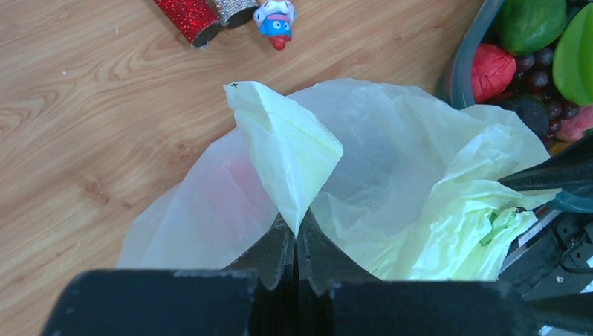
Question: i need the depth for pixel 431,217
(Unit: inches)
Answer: 6.9 in

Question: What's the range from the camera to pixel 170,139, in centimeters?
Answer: 32.6 cm

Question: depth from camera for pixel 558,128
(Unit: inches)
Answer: 13.8 in

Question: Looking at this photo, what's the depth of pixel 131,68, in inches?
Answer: 12.6 in

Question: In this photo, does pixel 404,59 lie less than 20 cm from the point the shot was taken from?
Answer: Nope

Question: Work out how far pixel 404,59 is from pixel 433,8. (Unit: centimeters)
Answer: 7.6 cm

